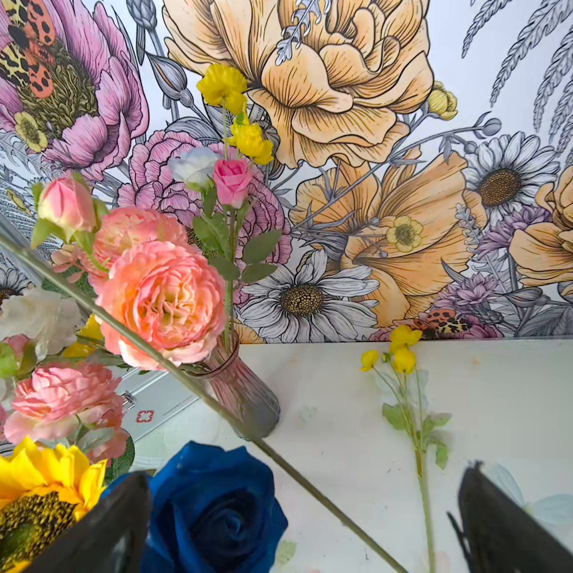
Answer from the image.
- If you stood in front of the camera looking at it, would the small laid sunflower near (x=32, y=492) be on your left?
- no
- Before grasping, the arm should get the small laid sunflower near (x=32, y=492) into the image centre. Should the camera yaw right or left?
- left
